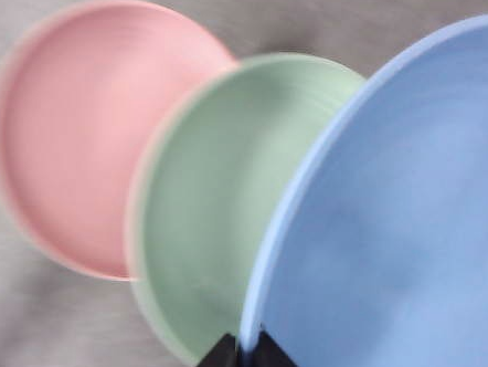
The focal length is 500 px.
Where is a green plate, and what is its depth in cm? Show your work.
Location: (229, 151)
Endpoints: (152, 325), (288, 54)
Span in the image = √((288 - 152)² + (325 - 54)²) = 303 px
Actual span ≈ 16.4 cm
Depth = focal length · actual span / span in the image = 500 · 16.4 / 303 = 27.1 cm
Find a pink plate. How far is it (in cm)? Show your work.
Location: (86, 88)
Endpoints: (32, 239), (149, 3)
Span in the image = √((149 - 32)² + (239 - 3)²) = 263 px
Actual span ≈ 17.8 cm
Depth = focal length · actual span / span in the image = 500 · 17.8 / 263 = 33.8 cm
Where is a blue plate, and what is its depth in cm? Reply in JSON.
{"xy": [420, 279], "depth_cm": 18.3}
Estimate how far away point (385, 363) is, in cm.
17.8
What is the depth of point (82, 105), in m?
0.367
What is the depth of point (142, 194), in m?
0.254
